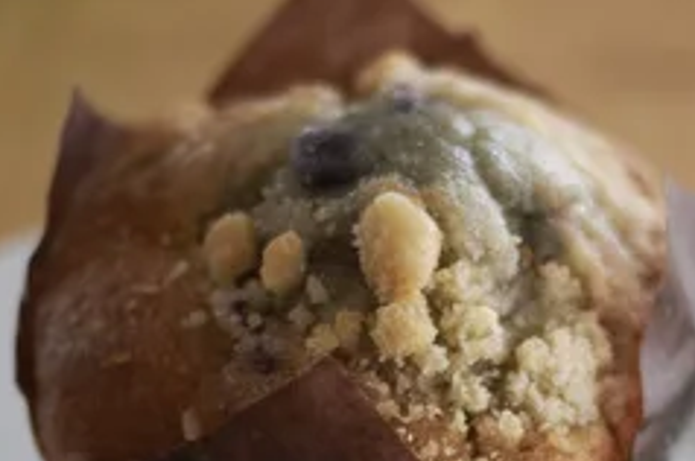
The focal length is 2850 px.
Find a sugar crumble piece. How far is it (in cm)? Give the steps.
Position in the image: (398, 246)
Edges: (392, 191), (401, 299)
Span in pixels = √((401 − 392)² + (299 − 191)²) = 108 px
Actual span ≈ 1.2 cm
Depth = focal length × actual span / span in pixels = 2850 × 1.2 / 108 = 31.7 cm
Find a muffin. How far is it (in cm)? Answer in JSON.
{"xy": [357, 374], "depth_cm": 32.9}
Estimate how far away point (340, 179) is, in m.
0.338
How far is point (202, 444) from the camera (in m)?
0.323
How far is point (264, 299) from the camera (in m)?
0.334
